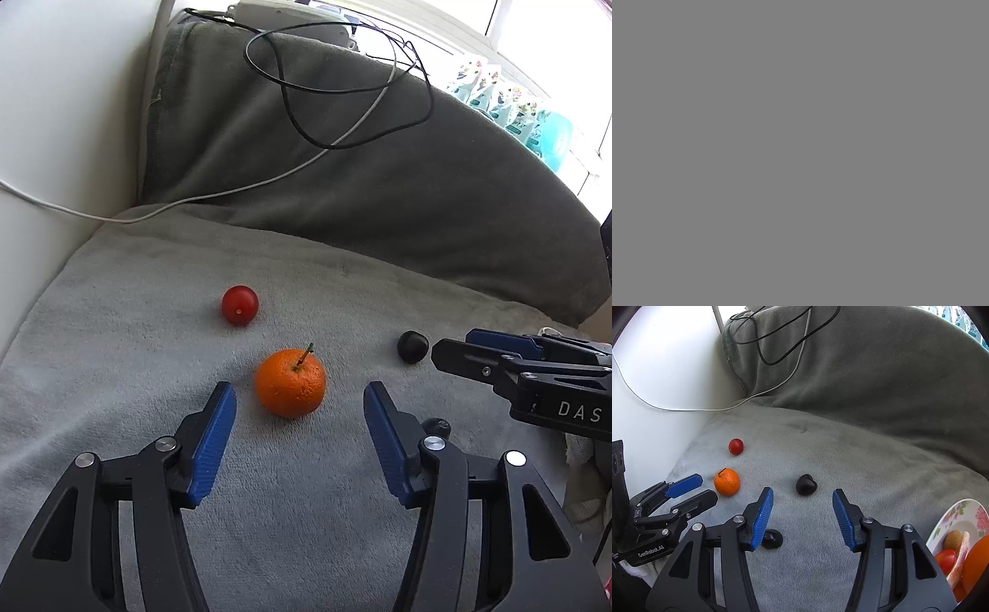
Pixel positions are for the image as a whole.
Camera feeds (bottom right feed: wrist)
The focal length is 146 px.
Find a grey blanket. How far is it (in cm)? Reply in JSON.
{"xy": [824, 452], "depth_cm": 19.0}
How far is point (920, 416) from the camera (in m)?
0.159
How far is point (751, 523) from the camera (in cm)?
7.3
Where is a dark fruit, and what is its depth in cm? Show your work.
Position in the image: (805, 484)
Endpoints: (799, 477), (811, 494)
Apparent size = √((811 - 799)² + (494 - 477)²) = 21 px
Physical size ≈ 2.3 cm
Depth = focal length × physical size / apparent size = 146 × 2.3 / 21 = 16.0 cm
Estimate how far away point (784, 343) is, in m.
0.186
